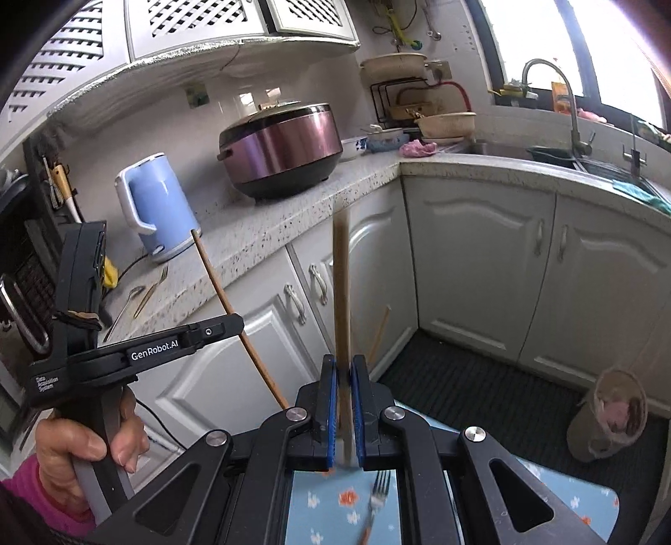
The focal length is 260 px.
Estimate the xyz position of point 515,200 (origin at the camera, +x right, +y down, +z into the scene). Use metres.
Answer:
(0.446, -0.245, 0.506)

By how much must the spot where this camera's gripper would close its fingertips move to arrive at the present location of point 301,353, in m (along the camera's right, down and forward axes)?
(-0.087, 0.096, 0.475)

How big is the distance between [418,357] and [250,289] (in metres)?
0.808

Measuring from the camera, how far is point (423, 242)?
81.2cm

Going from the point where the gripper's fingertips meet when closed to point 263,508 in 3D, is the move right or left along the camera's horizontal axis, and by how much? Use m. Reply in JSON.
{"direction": "left", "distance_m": 0.017}

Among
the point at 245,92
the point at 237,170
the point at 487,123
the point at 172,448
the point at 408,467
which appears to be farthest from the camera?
the point at 487,123

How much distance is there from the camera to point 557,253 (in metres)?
0.492

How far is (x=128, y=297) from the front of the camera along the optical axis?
40.2 centimetres

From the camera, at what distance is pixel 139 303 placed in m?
0.361

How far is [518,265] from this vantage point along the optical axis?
1.982ft

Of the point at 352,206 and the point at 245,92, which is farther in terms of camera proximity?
the point at 245,92

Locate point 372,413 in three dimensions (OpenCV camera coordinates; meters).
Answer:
(0.012, 0.039, 0.081)

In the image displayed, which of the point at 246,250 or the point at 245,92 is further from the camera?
the point at 245,92

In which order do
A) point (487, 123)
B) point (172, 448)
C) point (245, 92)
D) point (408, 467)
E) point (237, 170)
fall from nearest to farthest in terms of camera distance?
point (408, 467) → point (172, 448) → point (237, 170) → point (245, 92) → point (487, 123)

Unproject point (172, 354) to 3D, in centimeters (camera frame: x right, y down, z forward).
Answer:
(-9.2, 3.2, 12.0)

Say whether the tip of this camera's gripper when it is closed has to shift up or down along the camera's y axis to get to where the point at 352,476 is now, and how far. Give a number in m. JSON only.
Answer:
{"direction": "down", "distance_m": 0.229}

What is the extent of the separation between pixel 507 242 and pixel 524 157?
19.43 inches

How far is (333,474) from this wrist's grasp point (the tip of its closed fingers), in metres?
0.306

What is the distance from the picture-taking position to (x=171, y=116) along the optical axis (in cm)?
54.3

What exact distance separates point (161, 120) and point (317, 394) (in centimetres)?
91.7

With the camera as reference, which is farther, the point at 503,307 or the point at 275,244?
the point at 503,307

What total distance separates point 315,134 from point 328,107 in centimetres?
9.7

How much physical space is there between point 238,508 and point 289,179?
60.0cm

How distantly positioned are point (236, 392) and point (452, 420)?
73.0cm

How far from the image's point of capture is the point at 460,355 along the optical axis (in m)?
0.982

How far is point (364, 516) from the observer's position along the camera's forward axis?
263mm

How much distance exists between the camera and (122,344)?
0.096 meters
